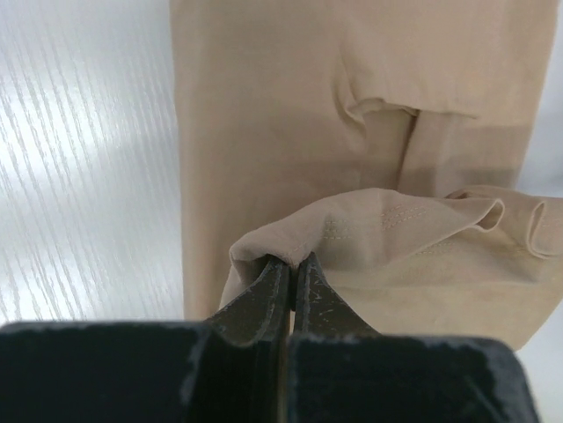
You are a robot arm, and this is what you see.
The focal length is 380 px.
Question: Quick one: depth of the lifted hem near (365, 231)? No need to be exact.
Answer: Its depth is about 15 centimeters.

Question: In terms of distance to the camera, which is greater: the spot at (423, 315) or the spot at (272, 333)?
Answer: The spot at (423, 315), I'd say.

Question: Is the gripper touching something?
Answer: Yes, it is.

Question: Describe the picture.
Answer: A dark gripper pinches a fold of beige cloth lying on a pale, shiny surface.

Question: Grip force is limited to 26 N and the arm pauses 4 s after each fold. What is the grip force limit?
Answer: The grip force limit is 26 N.

Question: Tell me the distance between the camera and the spot at (244, 183). No need to be exact.
Answer: It's 21 centimeters away.

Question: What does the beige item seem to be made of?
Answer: It seems to be made of soft woven fabric.

